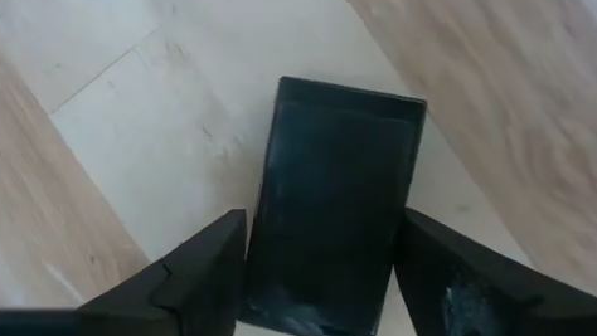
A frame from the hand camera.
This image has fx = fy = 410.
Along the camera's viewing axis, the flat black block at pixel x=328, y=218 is 10 cm out.
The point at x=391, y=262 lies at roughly 10 cm from the camera.
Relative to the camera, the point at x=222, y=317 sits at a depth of 8 cm.
